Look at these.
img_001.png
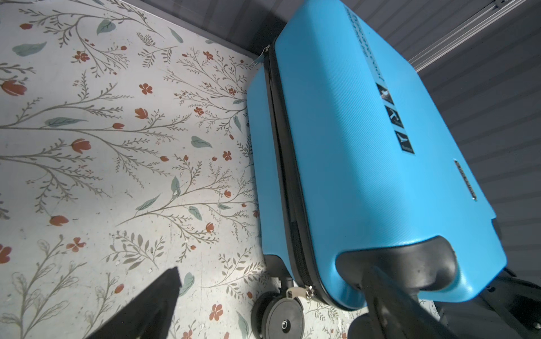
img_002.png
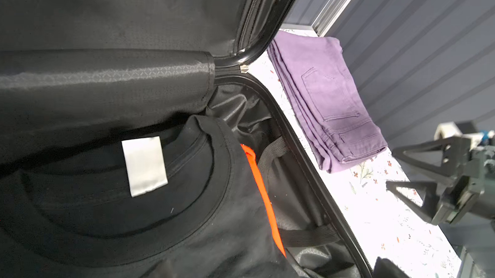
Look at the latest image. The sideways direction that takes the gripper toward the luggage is left.
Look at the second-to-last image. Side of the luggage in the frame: right.
